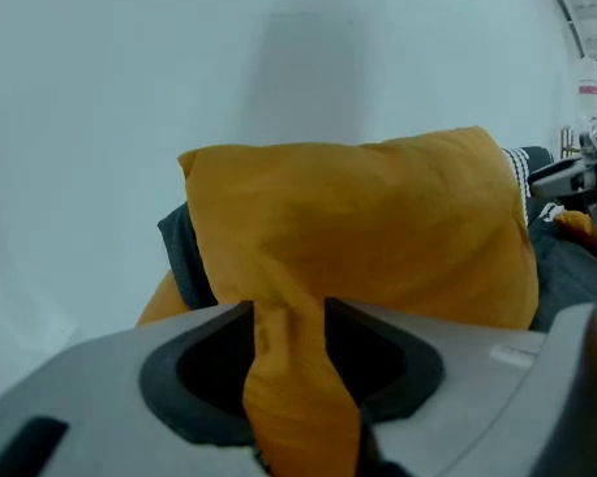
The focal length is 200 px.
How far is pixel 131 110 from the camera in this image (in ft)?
0.662

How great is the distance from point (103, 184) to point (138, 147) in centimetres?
9.5

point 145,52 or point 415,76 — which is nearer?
point 145,52

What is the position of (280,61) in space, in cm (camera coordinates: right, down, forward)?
(-2.4, -27.5, 23.3)

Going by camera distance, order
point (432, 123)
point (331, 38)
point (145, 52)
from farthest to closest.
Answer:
1. point (432, 123)
2. point (331, 38)
3. point (145, 52)

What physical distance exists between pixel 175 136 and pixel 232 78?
12.6 centimetres

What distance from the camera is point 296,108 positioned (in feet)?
0.893

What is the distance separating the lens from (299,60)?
23.9 cm

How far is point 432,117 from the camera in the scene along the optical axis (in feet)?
1.115

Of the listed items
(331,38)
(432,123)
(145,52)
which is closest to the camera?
(145,52)

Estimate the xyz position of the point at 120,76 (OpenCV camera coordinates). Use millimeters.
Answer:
(-278, -243, 171)

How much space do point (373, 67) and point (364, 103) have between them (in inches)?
3.07

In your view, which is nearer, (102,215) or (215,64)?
(215,64)

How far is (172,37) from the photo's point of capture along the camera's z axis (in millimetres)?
170

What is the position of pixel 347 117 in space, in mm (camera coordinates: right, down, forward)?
(89, -207, 298)

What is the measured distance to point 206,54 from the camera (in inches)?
7.84

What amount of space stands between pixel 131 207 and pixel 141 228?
0.040 m

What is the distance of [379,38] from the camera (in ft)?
0.805

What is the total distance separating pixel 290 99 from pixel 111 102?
29.6cm

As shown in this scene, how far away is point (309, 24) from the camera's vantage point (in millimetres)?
212

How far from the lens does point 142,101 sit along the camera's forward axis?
0.202m

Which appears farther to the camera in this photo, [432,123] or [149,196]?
[432,123]

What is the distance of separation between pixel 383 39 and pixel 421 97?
14.3cm
